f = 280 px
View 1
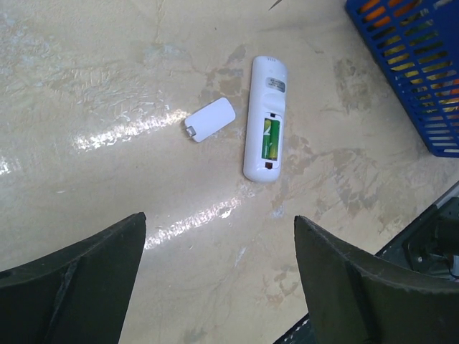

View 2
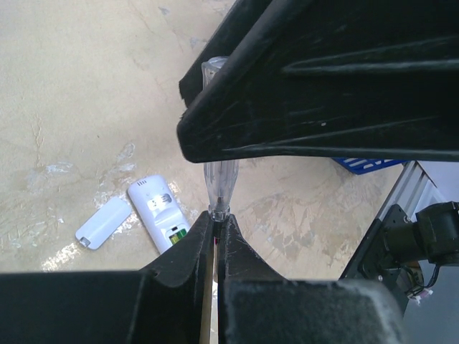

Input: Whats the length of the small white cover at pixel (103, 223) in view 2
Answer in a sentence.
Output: Judging from the image, the small white cover at pixel (103, 223) in view 2 is about 6.1 centimetres long.
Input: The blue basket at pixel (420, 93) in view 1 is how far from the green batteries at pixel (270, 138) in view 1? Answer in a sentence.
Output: The straight-line distance between the green batteries at pixel (270, 138) in view 1 and the blue basket at pixel (420, 93) in view 1 is 29.4 centimetres.
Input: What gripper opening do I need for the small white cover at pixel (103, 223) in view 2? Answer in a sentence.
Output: For the small white cover at pixel (103, 223) in view 2, the width is 2.7 centimetres.
